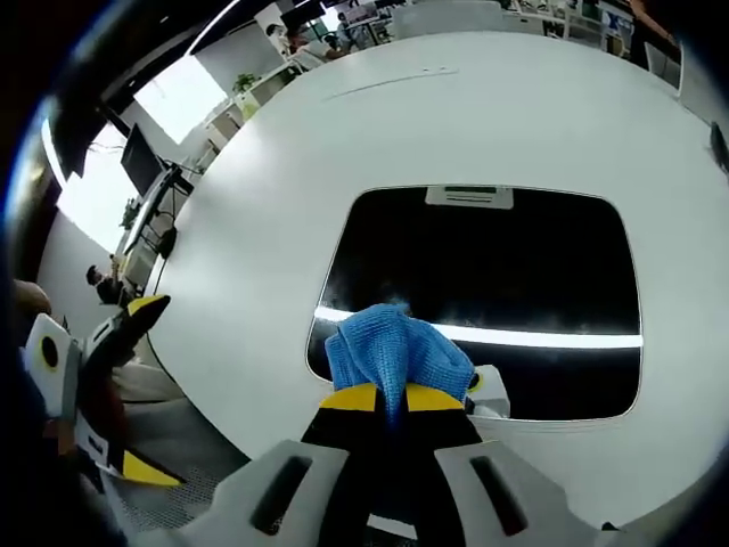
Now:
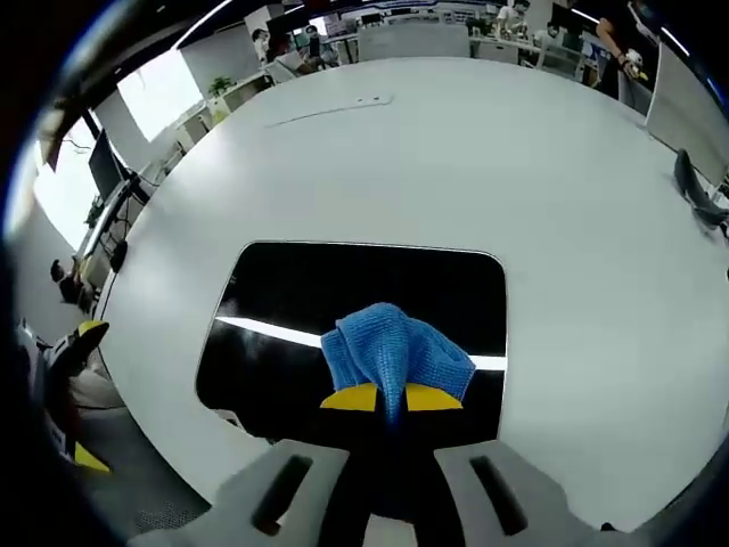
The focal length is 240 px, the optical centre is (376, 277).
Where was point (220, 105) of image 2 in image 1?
[248, 99]
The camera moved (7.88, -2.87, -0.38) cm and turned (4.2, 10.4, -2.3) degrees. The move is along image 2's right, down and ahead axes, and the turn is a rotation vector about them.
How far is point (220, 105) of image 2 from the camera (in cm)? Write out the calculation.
In image 1: (248, 99)
Lens distortion: too large to triangulate
Depth ~ 233.8 cm
